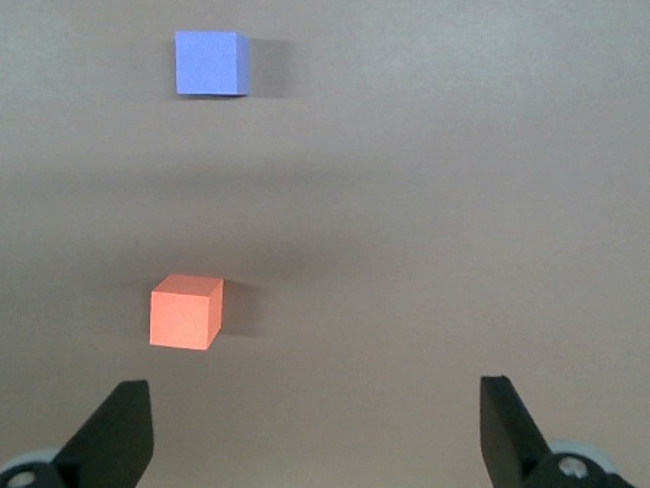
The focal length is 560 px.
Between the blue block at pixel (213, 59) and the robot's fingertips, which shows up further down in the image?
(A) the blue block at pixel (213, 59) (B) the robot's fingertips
B
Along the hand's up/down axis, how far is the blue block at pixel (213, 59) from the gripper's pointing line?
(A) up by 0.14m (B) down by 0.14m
A
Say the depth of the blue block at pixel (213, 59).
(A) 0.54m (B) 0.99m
A
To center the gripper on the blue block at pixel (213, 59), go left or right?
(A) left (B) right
A
